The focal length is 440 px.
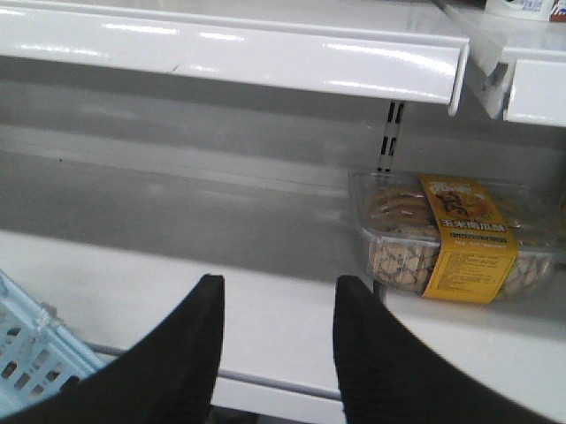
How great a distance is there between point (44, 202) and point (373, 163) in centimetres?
48.1

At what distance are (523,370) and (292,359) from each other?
0.713ft

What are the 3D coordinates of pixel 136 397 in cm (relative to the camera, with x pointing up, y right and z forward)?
(-2.9, -2.1, 6.3)

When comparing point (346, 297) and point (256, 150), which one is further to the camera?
point (256, 150)

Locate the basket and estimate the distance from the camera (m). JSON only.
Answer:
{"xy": [27, 361], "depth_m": 0.363}

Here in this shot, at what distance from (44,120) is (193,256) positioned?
1.301 ft

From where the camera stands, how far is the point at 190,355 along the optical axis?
0.263 ft

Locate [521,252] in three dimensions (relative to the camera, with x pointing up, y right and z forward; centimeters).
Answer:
(-5.5, 23.2, 42.7)

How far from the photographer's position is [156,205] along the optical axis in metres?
0.64

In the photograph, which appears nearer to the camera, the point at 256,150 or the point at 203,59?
the point at 203,59

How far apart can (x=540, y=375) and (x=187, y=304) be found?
43.0 cm

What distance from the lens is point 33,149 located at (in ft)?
2.50

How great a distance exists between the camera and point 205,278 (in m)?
0.11

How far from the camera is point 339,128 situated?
2.067 ft

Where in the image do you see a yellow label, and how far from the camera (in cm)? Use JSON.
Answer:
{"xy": [451, 234], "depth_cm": 43.8}

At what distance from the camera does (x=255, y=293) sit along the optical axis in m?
0.49

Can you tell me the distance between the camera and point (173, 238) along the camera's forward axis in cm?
57.2

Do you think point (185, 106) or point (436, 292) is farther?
point (185, 106)

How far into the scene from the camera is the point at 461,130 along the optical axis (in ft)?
1.96
